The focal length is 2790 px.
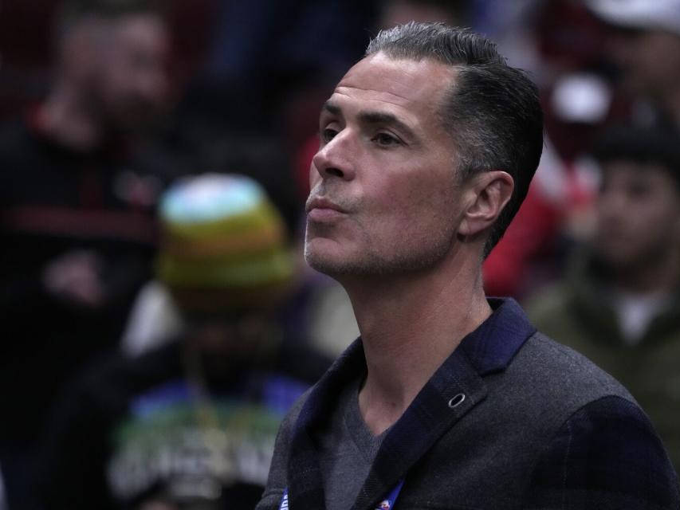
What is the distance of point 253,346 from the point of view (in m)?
9.16

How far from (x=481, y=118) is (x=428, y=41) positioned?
23cm

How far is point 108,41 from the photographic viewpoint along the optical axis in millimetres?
12799

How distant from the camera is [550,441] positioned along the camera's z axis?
4585 mm

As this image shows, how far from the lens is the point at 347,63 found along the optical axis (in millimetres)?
16562

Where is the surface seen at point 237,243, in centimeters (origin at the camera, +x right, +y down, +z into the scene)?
(-34, -4, 931)

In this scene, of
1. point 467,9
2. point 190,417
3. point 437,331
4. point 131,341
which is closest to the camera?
point 437,331

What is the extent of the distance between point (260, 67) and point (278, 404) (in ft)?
27.3

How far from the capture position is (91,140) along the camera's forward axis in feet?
40.8

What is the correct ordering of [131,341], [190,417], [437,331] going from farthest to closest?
[131,341] > [190,417] > [437,331]

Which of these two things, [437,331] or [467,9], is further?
[467,9]

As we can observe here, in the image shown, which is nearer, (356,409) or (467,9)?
(356,409)

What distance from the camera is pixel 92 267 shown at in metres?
11.7

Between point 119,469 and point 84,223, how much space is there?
10.6ft

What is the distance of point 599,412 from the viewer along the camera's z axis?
183 inches

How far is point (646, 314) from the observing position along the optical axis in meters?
10.7

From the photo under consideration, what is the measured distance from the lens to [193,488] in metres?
8.50

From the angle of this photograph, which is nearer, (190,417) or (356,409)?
(356,409)

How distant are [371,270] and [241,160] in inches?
271

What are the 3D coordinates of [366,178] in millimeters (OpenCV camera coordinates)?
(47, -137, 5035)

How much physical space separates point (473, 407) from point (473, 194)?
492mm

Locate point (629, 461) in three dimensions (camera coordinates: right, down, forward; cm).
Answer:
(48, 34, 459)

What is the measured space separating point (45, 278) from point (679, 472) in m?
3.10
